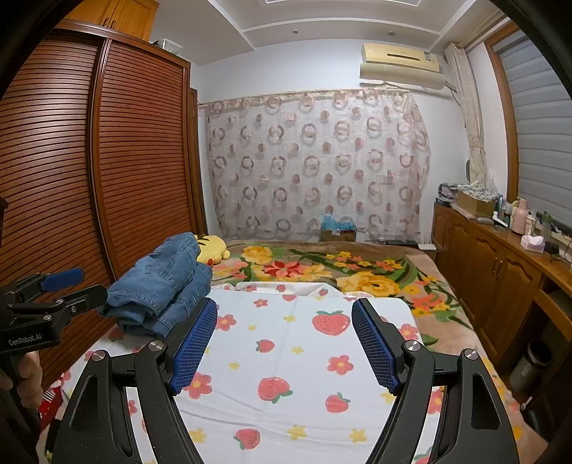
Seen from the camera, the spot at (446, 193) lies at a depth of 177.1 cm.
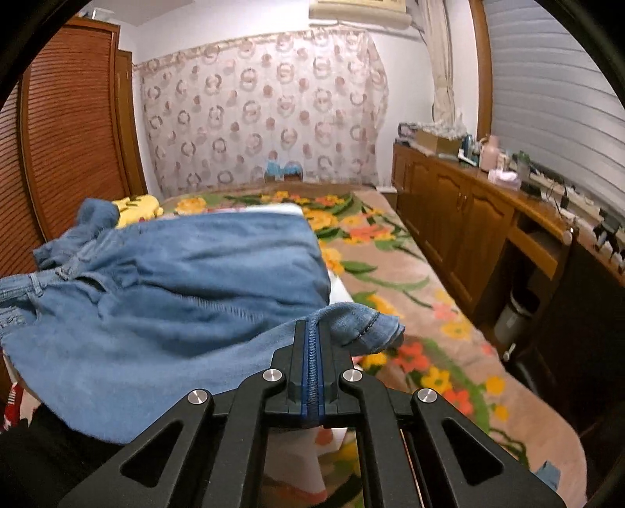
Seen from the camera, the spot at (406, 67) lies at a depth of 153.0 cm.
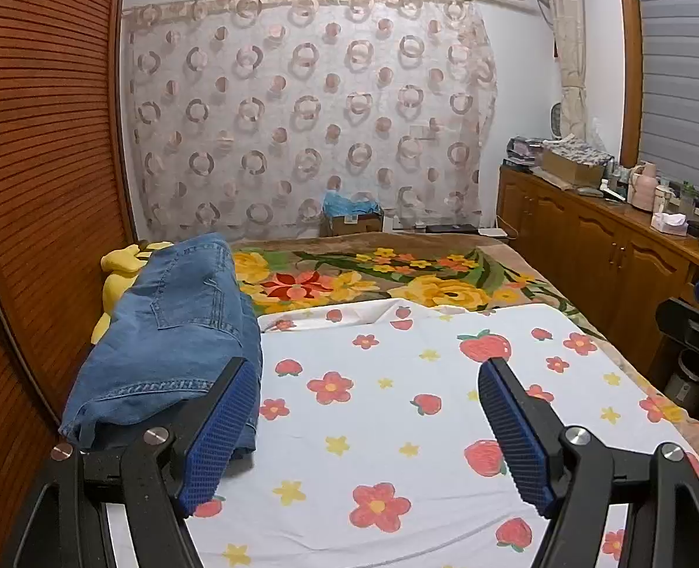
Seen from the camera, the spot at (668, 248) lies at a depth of 97.7 cm.
